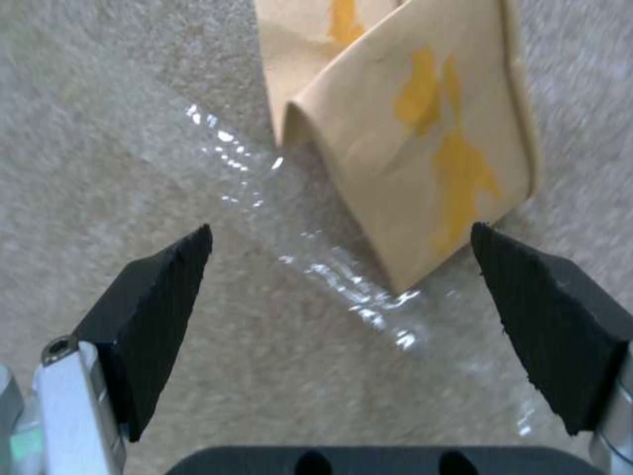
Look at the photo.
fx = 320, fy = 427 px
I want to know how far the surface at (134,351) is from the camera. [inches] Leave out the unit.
2.9
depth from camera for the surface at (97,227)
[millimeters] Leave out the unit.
201
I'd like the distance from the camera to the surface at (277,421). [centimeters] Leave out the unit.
16.1
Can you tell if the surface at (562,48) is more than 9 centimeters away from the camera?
Yes
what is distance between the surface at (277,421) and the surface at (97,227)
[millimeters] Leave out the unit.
146
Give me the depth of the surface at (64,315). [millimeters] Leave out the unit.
188
